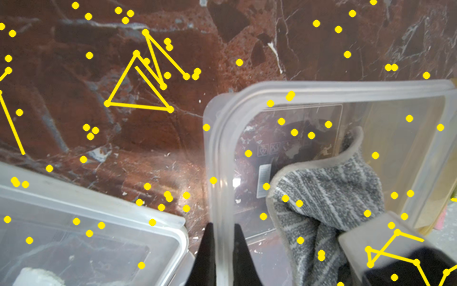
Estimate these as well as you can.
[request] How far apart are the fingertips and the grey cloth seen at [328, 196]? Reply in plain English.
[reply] 9.7cm away.
